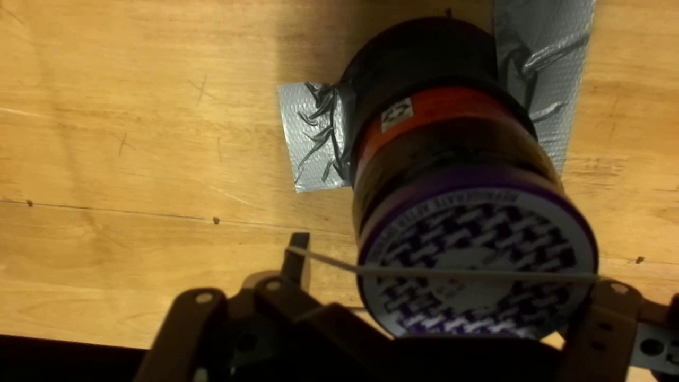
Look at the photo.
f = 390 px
Depth estimate for the spot at (180, 327), please.
A: 6 cm
B: 10 cm
C: 4 cm
D: 15 cm
=> B: 10 cm
Is the spot at (146, 175) nearer the camera than the spot at (661, 109), or is it the reverse?
A: the spot at (146, 175)
B: the spot at (661, 109)
=> B: the spot at (661, 109)
What's the z-distance of the spot at (644, 253) from the camera?
A: 39 cm
B: 26 cm
=> B: 26 cm
the depth at the spot at (208, 115)?
A: 23 cm
B: 11 cm
C: 6 cm
D: 48 cm
=> A: 23 cm
What's the length of the vector from the spot at (146, 175) to the spot at (83, 38)?
A: 9 cm
B: 28 cm
C: 16 cm
D: 50 cm
=> A: 9 cm
For the spot at (83, 38) and the spot at (386, 230), which is farther from the camera?
A: the spot at (386, 230)
B: the spot at (83, 38)
=> B: the spot at (83, 38)
Give me the direct distance from the spot at (180, 327) to the spot at (386, 230).
A: 18 cm
B: 10 cm
C: 6 cm
=> C: 6 cm
